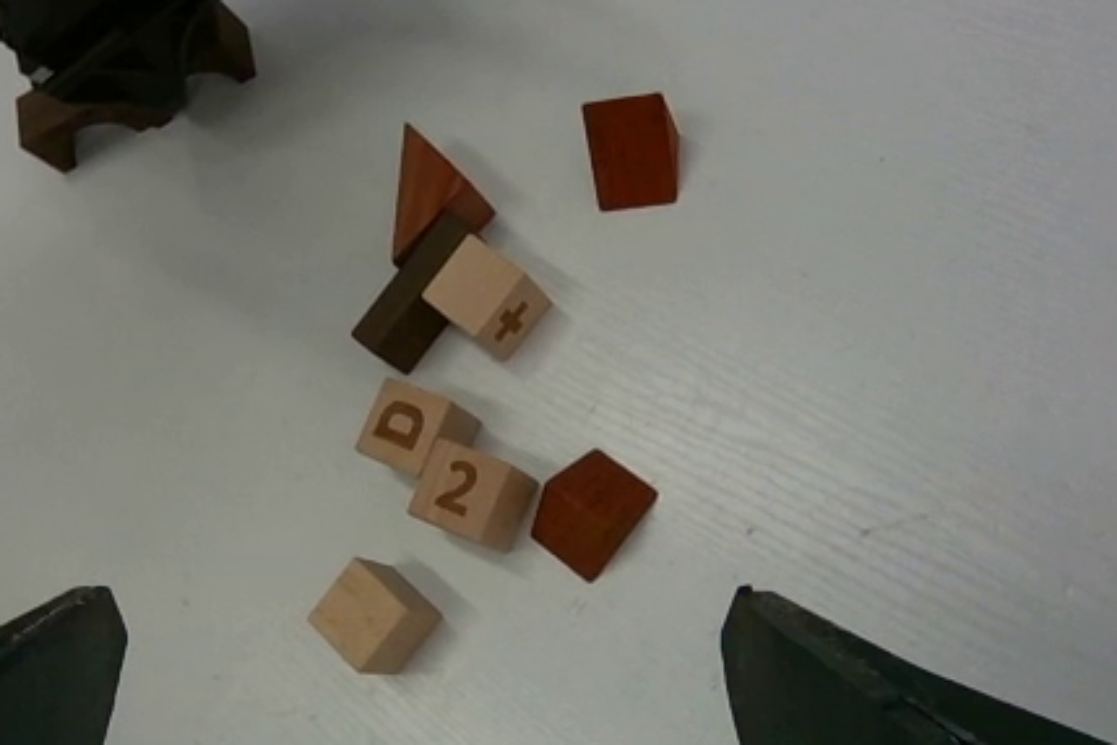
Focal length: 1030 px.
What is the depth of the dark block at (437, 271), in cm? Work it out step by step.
True span ≈ 6.0 cm
Edge pixels: (379, 358), (471, 222)
Span in pixels = √((471 - 379)² + (358 - 222)²) = 164 px
Depth = focal length × true span / span in pixels = 1030 × 6.0 / 164 = 37.7 cm
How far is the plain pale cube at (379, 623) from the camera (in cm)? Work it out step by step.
True span ≈ 4.0 cm
Edge pixels: (334, 583), (414, 655)
Span in pixels = √((414 - 334)² + (655 - 583)²) = 108 px
Depth = focal length × true span / span in pixels = 1030 × 4.0 / 108 = 38.1 cm
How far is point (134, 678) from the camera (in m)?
0.436
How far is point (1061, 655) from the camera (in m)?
0.296
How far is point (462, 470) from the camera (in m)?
0.358
